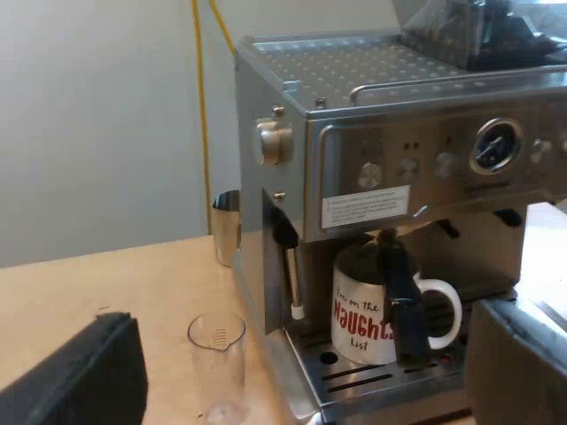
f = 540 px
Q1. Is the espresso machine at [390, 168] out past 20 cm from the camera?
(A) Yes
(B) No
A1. (A) Yes

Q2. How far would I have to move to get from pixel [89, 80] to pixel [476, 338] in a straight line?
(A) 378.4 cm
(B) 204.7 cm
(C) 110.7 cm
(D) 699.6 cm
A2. (C) 110.7 cm

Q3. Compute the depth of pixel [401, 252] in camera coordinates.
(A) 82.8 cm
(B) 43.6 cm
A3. (B) 43.6 cm

